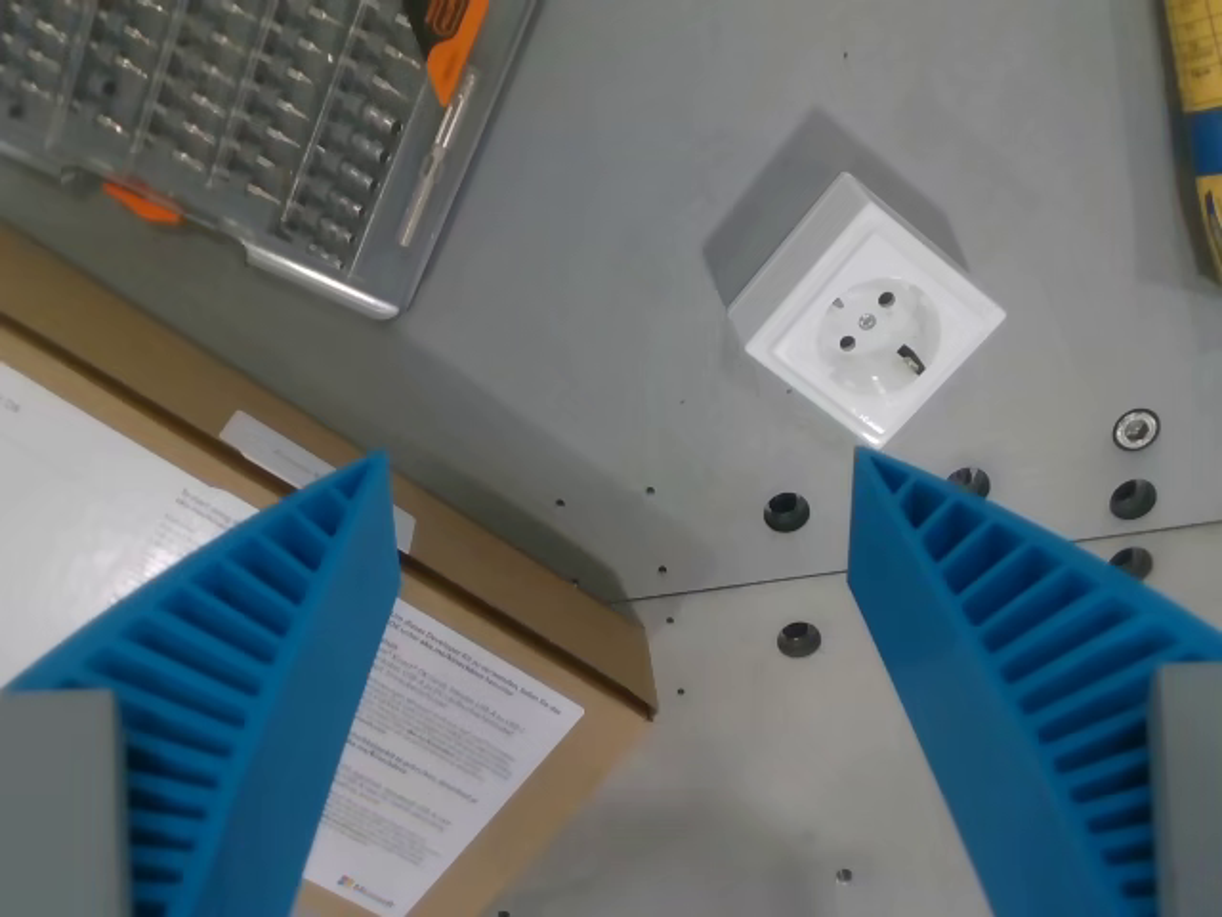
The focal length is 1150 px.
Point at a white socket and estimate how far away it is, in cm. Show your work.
Pixel: (860, 314)
Opposite edges: (779, 246), (941, 383)
Apparent span = √((941 − 779)² + (383 − 246)²) = 212 px
Actual span ≈ 7.3 cm
Distance = focal length × actual span ÷ apparent span = 1150 × 7.3 ÷ 212 = 39.6 cm
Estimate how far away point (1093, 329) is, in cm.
42.5
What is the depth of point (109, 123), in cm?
37.6
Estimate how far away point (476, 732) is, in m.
0.429
